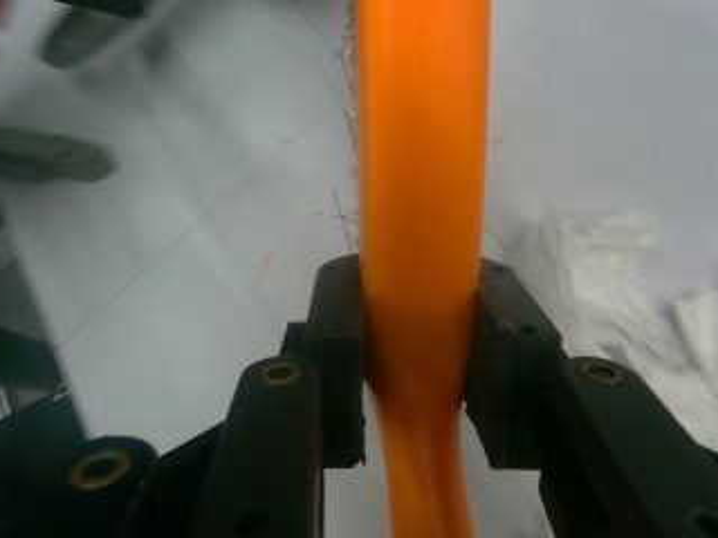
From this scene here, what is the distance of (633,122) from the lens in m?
0.17

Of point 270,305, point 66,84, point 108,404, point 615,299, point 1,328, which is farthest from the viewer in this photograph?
point 1,328

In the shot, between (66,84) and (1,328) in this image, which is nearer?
(66,84)

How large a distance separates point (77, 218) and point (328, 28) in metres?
0.16

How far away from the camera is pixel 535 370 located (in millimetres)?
75

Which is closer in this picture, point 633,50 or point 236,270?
point 633,50

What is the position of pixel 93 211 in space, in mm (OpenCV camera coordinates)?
(-136, -29, 252)

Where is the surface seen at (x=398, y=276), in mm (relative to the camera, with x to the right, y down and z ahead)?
(7, 1, 88)

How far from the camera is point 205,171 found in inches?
9.12

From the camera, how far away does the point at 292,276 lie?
205mm

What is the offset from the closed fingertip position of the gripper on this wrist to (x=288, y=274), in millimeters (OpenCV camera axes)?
(-40, -4, 94)

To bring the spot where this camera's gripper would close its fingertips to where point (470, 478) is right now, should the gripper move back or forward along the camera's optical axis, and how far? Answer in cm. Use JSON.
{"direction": "forward", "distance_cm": 5.3}

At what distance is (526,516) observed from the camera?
0.517ft

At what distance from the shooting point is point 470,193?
8.6 centimetres

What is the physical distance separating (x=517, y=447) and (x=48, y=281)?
256 mm

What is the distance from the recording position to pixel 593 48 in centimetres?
17.6

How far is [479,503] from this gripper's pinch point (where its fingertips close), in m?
0.09

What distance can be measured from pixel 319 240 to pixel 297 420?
0.14 m

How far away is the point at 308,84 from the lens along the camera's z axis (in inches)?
8.64

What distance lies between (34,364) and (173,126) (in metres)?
0.31

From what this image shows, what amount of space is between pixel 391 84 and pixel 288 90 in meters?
0.15

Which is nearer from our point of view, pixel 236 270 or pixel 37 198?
pixel 236 270

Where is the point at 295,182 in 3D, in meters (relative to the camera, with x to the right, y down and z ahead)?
(-0.028, -0.038, 0.213)

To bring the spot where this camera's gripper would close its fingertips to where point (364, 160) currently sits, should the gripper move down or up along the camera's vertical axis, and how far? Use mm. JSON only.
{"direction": "up", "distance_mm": 26}

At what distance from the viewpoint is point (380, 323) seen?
0.09 m

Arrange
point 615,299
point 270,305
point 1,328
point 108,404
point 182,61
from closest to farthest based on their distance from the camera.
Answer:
1. point 615,299
2. point 270,305
3. point 108,404
4. point 182,61
5. point 1,328
